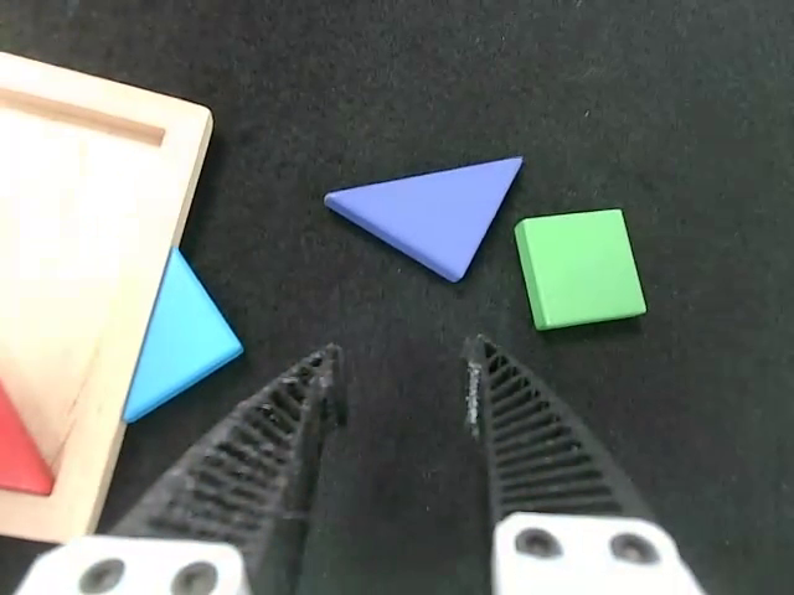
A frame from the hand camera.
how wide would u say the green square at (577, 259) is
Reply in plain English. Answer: Approximately 3.7 centimetres.
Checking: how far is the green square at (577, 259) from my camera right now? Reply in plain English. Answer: About 17.8 centimetres from the camera.
